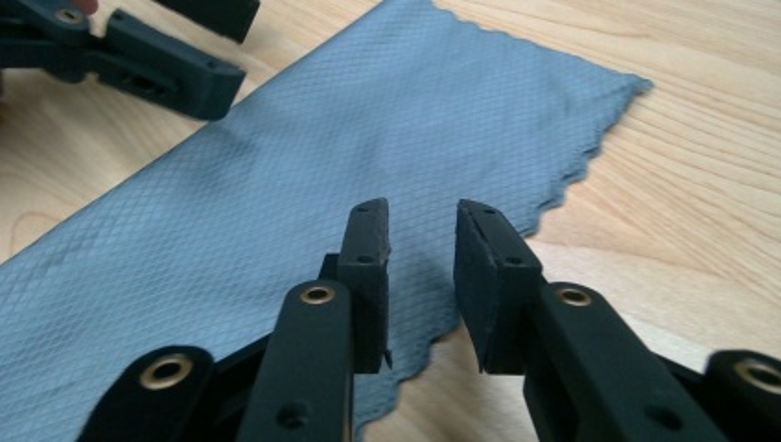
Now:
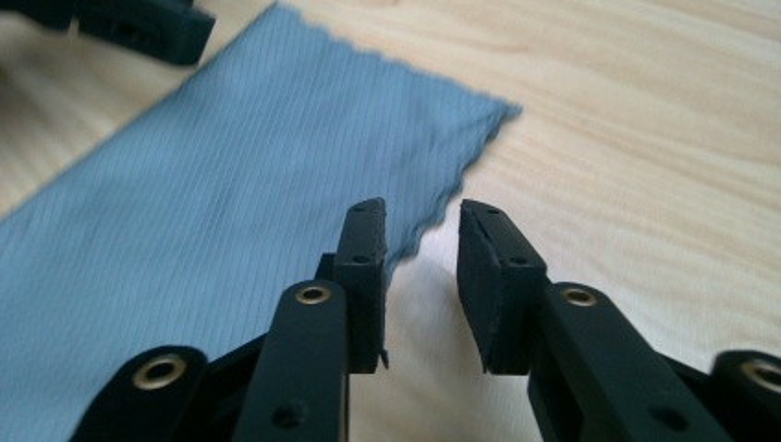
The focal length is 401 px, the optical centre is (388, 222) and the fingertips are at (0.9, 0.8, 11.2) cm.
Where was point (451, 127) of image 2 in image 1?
[585, 96]
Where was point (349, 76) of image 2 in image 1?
[479, 49]
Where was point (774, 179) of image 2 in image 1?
out of view
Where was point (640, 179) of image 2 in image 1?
out of view
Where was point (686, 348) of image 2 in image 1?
out of view
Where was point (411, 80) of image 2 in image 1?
[542, 53]
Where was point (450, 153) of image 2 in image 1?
[587, 119]
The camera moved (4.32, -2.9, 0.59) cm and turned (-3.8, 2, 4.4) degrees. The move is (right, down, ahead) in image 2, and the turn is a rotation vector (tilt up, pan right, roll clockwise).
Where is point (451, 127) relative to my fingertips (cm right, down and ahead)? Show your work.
In image 1: (585, 96)
Lens distortion: small
Without the rotation = (585, 96) rotated by (3.8, -2, -4.4) degrees = (561, 54)
Disparity in x = 561 - 451 = 110 px
Pixels from centre = 561 - 388 = 173 px
Depth = (focal length · move right - pixels from centre · move ahead) / disparity = (401 · 4.32 - 173 · 0.59) / 110 = (1732.32 - 102.07) / 110 = 1630.25 / 110 = 14.8 cm
Right of the camera = (x - centre x) · depth / focal length = (451 - 388) · 14.8 / 401 = 2.3 cm
Down from the camera = (y - centre y) · depth / focal length = (127 - 222) · 14.8 / 401 = -3.5 cm
From the fingertips = (right, down, depth) - fingertips = (2.3, -3.5, 14.8) - (0.9, 0.8, 11.2) = (1.4, -4.3, 3.6) cm
Is that point where the fingertips would close? no
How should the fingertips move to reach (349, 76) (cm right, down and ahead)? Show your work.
In image 1: (479, 49)
Lens distortion: small
Without the rotation = (479, 49) rotated by (3.8, -2, -4.4) degrees = (452, 12)
Disparity in x = 452 - 349 = 103 px
Pixels from centre = 452 - 388 = 64 px
Depth = (focal length · move right - pixels from centre · move ahead) / disparity = (401 · 4.32 - 64 · 0.59) / 103 = (1732.32 - 37.76) / 103 = 1694.56 / 103 = 16.5 cm
Right of the camera = (x - centre x) · depth / focal length = (349 - 388) · 16.5 / 401 = -1.6 cm
Down from the camera = (y - centre y) · depth / focal length = (76 - 222) · 16.5 / 401 = -6.0 cm
From the fingertips = (right, down, depth) - fingertips = (-1.6, -6.0, 16.5) - (0.9, 0.8, 11.2) = (-2.5, -6.8, 5.3) cm
Is that point where the fingertips would close? no
